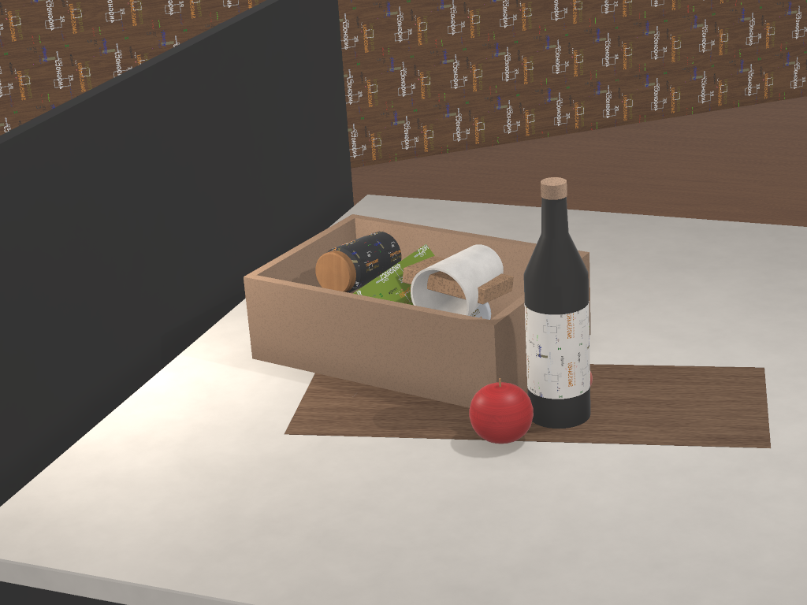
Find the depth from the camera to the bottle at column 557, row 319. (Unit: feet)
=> around 6.0 feet
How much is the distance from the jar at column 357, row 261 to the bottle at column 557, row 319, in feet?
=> around 1.2 feet
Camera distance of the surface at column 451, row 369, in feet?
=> around 6.4 feet
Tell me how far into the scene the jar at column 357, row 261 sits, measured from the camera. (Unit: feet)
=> around 6.9 feet
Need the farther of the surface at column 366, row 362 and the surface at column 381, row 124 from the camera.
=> the surface at column 381, row 124
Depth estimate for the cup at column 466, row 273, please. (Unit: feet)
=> around 6.6 feet
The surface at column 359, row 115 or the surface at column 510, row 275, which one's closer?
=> the surface at column 510, row 275
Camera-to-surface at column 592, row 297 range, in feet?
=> around 7.4 feet
